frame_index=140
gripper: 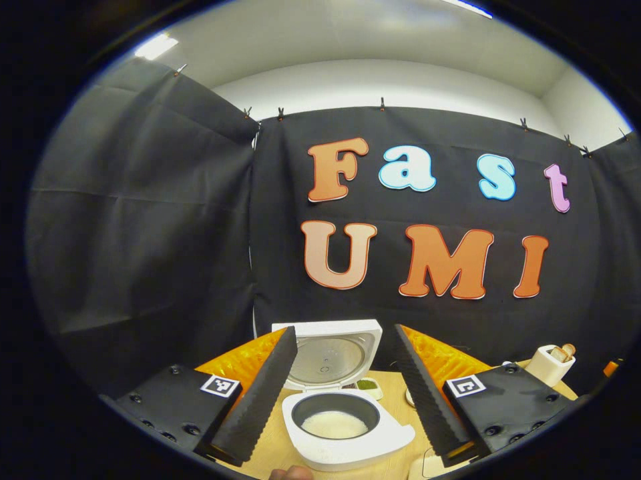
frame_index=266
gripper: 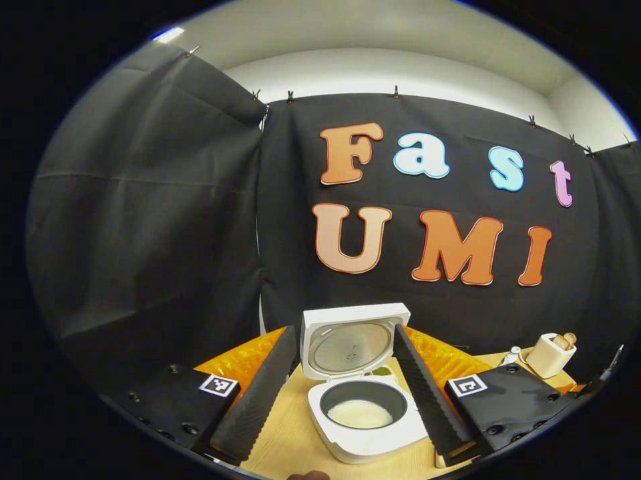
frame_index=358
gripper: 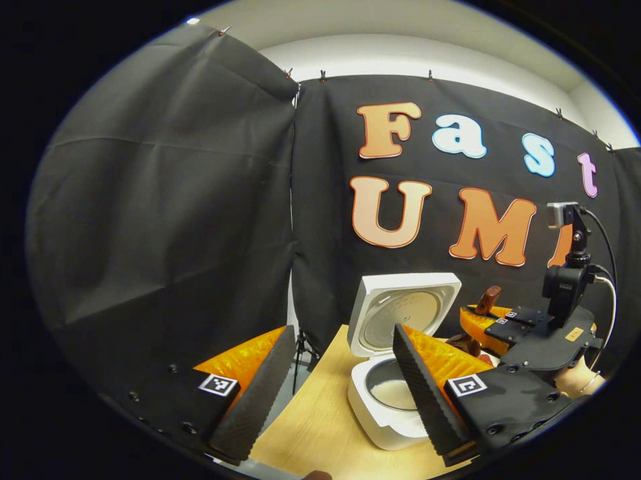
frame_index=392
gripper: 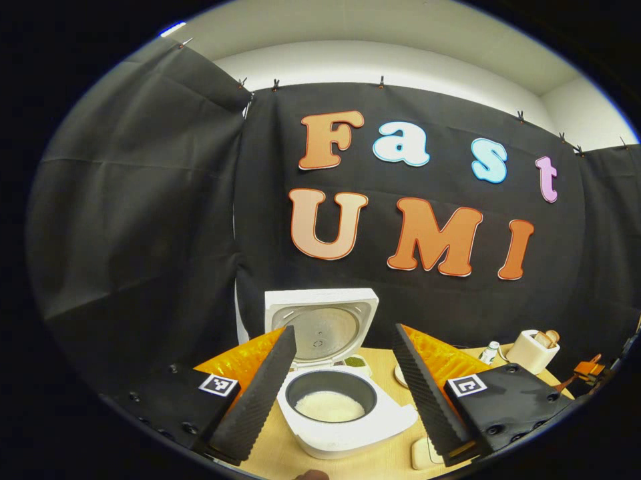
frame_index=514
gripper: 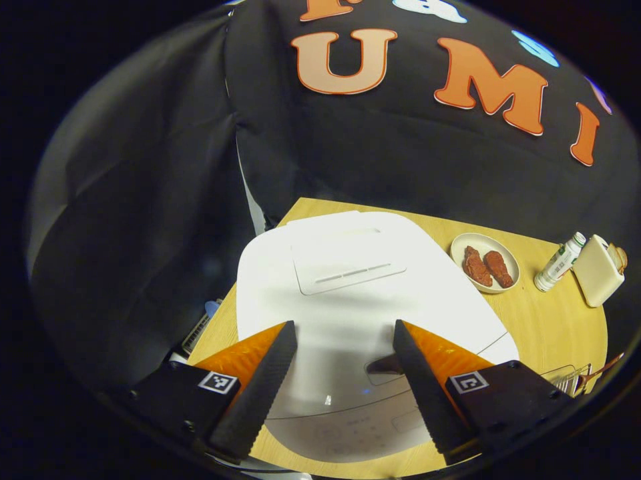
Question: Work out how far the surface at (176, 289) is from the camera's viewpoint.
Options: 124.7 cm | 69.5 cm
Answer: 69.5 cm

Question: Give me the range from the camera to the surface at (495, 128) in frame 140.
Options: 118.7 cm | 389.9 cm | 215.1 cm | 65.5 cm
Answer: 65.5 cm

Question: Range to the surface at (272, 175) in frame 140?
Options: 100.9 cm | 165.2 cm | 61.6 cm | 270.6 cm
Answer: 100.9 cm

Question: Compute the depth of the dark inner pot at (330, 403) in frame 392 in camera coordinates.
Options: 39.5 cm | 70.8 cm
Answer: 39.5 cm

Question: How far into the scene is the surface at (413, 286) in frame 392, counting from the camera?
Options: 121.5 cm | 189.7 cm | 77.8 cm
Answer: 77.8 cm

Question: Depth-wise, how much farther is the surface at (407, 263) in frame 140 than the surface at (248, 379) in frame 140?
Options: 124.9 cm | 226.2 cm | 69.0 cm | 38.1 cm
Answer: 69.0 cm

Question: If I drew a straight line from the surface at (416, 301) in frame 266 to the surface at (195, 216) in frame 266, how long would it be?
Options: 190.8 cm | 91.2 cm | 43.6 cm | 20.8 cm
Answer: 91.2 cm

